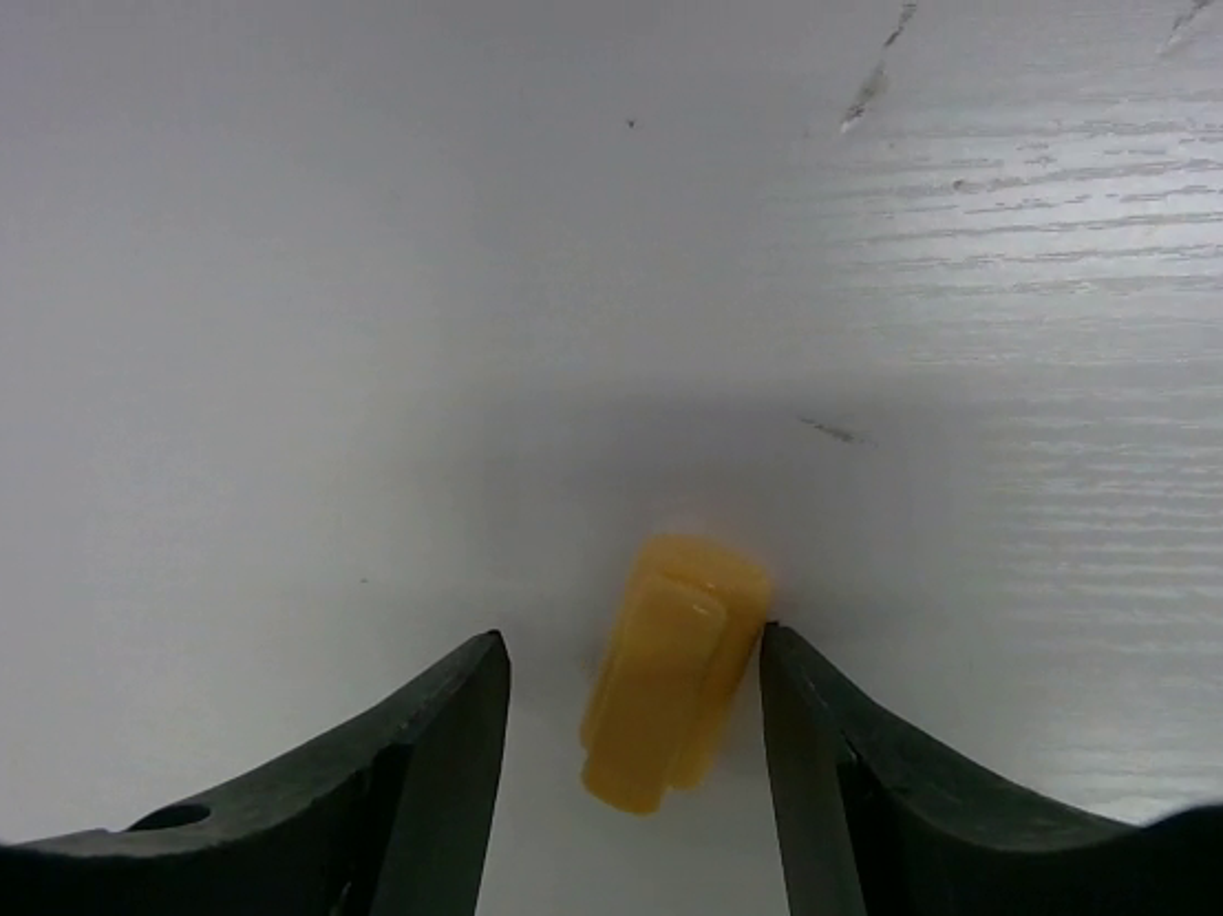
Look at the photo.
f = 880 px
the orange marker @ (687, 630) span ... 5 cm.
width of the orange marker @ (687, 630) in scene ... 2 cm.
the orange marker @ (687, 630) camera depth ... 14 cm.
